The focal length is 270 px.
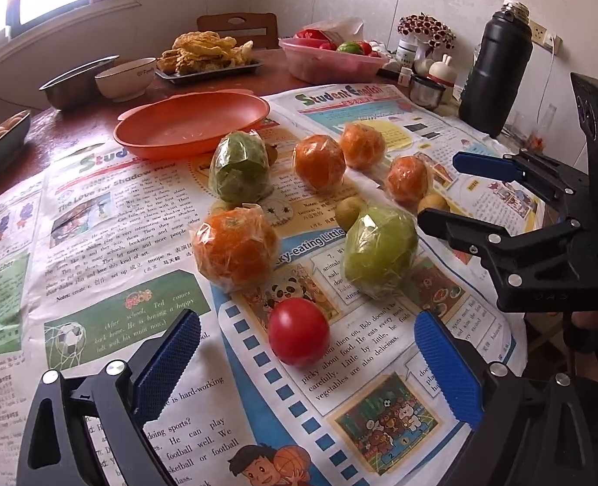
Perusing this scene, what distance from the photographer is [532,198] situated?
25.7 cm

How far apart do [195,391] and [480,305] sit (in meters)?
0.168

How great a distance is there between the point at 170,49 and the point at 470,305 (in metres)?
1.446

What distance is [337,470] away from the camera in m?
0.080

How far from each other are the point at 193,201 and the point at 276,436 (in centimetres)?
15.4

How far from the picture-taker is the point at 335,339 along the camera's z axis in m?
0.124

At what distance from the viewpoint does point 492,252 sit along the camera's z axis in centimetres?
10.6

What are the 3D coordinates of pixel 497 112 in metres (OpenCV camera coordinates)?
(0.372, -0.246, 0.356)

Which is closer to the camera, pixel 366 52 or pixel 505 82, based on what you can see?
pixel 505 82

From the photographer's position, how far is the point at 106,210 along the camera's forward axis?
0.525 feet

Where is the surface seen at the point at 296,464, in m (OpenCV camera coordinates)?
(-0.002, 0.090, 0.081)

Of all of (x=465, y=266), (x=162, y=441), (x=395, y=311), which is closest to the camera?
(x=162, y=441)

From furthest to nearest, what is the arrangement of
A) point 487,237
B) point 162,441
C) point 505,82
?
point 505,82, point 487,237, point 162,441

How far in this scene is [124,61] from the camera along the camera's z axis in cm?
80.3

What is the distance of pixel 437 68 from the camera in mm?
431

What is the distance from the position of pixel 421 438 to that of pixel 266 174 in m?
0.169

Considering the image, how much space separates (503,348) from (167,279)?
0.658 feet

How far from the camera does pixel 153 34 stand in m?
0.813

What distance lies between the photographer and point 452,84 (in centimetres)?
44.2

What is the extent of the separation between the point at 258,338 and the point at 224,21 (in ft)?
4.357

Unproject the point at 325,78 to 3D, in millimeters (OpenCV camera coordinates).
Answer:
(42, -277, 390)

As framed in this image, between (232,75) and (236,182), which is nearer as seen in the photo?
(236,182)

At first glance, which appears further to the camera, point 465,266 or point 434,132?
point 434,132
